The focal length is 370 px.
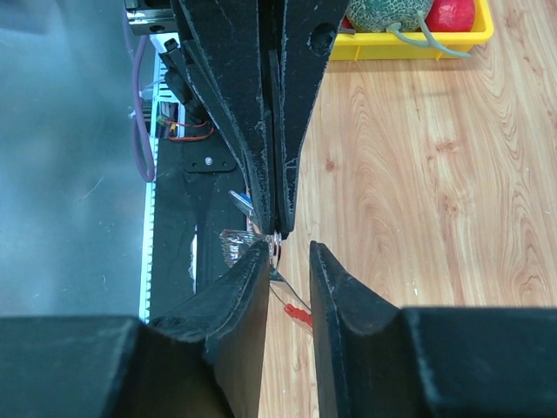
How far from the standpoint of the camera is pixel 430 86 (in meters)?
0.546

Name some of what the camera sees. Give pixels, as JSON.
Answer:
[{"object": "keys", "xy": [242, 201]}]

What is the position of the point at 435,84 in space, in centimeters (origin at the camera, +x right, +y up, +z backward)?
(23.5, 18.7, -54.7)

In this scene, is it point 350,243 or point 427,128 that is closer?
point 350,243

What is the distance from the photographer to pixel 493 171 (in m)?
0.509

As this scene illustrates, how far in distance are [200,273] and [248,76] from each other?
39.2 centimetres

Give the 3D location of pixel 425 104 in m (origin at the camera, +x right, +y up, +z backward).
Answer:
(0.215, 0.153, -0.538)

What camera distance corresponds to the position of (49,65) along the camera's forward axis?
21.81 inches

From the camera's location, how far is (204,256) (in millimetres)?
475

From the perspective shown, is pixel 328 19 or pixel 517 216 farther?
pixel 517 216

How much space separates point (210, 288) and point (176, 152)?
44.3cm

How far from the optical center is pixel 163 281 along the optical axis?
46.6cm

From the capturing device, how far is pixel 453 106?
537 millimetres

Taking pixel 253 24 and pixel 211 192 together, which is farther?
pixel 211 192

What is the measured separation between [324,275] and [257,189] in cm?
4.4

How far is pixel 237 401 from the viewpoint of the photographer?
0.071 m

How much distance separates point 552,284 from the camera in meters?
0.467
